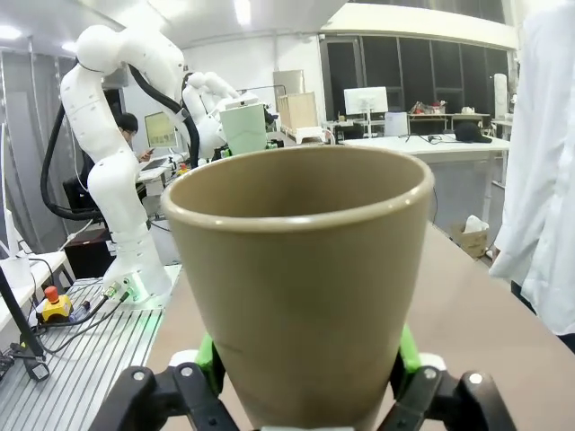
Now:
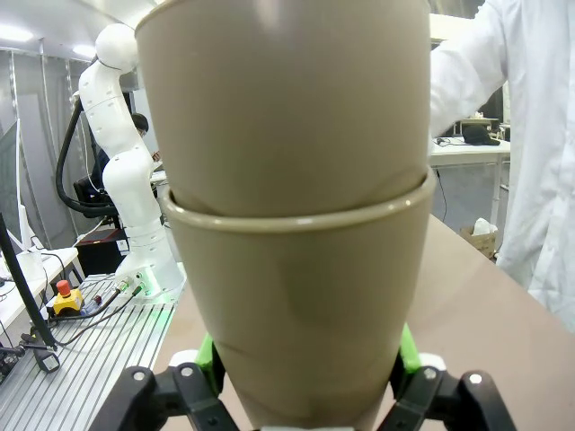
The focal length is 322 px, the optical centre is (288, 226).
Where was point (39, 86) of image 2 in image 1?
[29, 84]
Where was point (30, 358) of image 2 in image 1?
[20, 367]
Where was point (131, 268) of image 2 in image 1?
[118, 274]
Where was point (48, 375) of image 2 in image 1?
[39, 384]
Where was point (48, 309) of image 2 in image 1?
[38, 315]
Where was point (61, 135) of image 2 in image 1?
[50, 133]
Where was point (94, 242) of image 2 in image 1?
[84, 243]
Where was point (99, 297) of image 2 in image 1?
[87, 303]
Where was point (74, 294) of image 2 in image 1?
[62, 300]
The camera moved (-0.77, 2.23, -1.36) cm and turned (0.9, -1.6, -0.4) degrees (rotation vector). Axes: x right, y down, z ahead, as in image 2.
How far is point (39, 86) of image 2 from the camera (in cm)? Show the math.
Match in image 1: (29, 84)
Lens distortion: too large to triangulate
Depth by eye ~ 304.1 cm
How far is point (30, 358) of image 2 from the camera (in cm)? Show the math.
Match in image 1: (20, 367)
Lens distortion: too large to triangulate
Depth by eye ~ 58.0 cm
